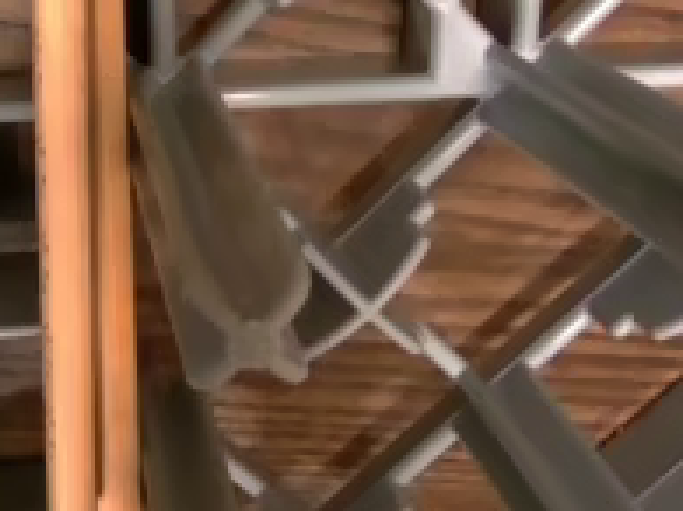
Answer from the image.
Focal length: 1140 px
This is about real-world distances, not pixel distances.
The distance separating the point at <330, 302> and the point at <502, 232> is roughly 0.04 m.
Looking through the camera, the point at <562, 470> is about 0.17 m away.
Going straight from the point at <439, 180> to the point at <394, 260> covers 0.03 m.
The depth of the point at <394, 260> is 0.16 m.
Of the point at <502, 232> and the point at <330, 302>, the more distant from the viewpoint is the point at <502, 232>.
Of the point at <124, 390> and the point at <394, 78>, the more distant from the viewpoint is the point at <394, 78>.
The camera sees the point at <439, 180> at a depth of 0.19 m.
